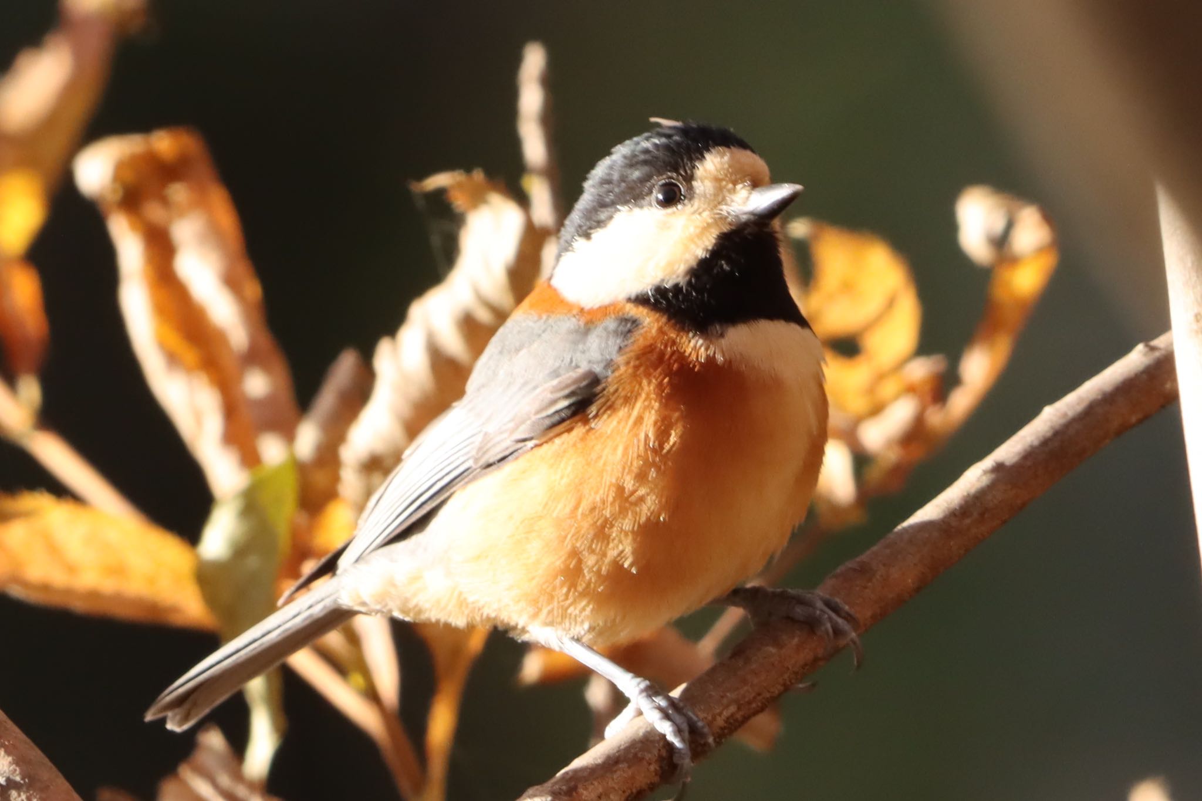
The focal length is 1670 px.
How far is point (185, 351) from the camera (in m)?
0.257
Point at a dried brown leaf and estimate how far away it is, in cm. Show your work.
Position in the image: (193, 301)
Edge pixels: (132, 136), (252, 467)
Span in pixels = √((252 − 132)² + (467 − 136)²) = 352 px
Actual span ≈ 5.5 cm
Distance = focal length × actual span / span in pixels = 1670 × 5.5 / 352 = 26.1 cm
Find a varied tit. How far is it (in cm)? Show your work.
Position in the image: (598, 445)
Edge pixels: (181, 728), (796, 185)
Span in pixels = √((796 − 181)² + (728 − 185)²) = 820 px
Actual span ≈ 11.5 cm
Distance = focal length × actual span / span in pixels = 1670 × 11.5 / 820 = 23.4 cm
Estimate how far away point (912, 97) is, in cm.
31.4
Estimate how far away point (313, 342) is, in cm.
32.0
